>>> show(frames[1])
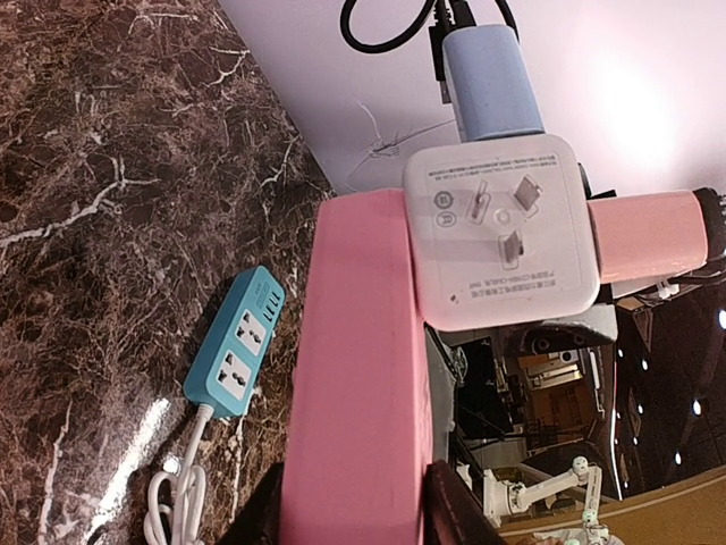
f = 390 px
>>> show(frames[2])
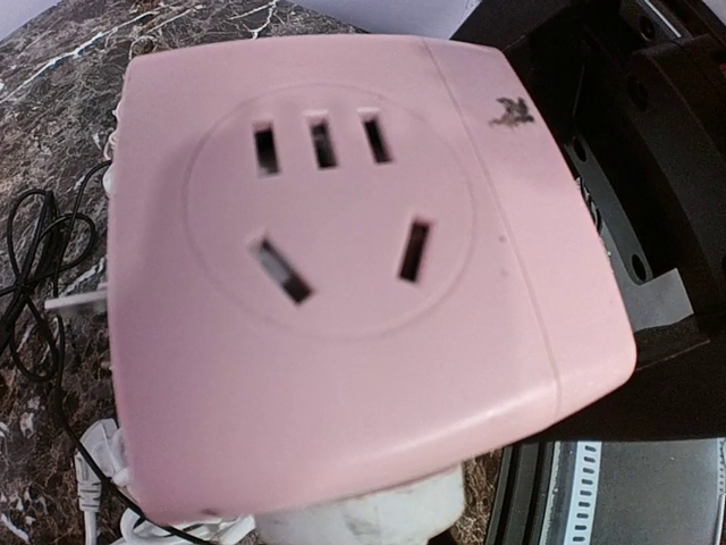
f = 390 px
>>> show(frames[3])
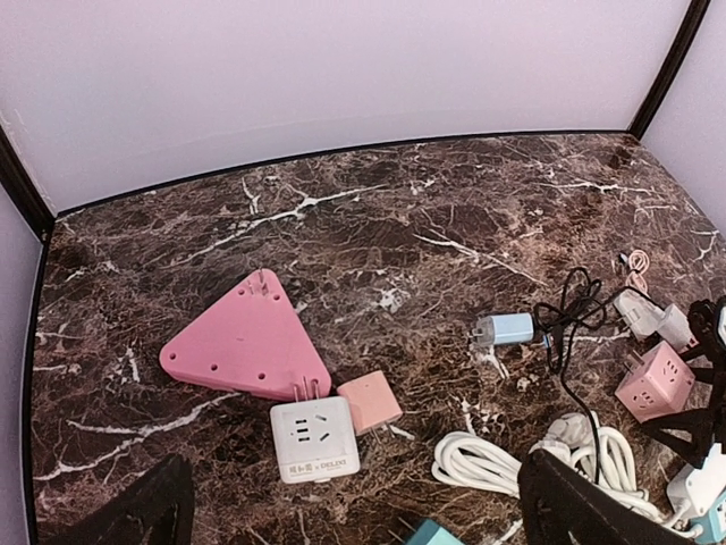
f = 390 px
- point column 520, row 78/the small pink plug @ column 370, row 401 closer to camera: small pink plug @ column 370, row 401
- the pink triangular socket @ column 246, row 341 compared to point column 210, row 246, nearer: pink triangular socket @ column 246, row 341
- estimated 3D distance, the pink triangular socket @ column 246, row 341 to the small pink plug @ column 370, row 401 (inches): 5
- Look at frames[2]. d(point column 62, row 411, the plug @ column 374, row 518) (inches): 10
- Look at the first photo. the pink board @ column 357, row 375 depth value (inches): 4
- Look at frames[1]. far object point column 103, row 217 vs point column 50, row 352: point column 103, row 217
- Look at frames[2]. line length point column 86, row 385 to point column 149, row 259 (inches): 9
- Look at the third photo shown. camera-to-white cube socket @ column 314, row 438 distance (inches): 10
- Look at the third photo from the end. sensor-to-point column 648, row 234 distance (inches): 4
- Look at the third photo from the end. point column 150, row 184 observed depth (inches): 13
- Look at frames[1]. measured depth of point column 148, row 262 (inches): 12
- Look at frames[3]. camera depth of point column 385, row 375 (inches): 14
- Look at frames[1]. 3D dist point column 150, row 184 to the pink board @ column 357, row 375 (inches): 13
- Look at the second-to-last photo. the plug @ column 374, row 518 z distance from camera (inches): 2
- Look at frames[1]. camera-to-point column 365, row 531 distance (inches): 3
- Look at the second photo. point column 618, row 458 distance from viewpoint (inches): 12
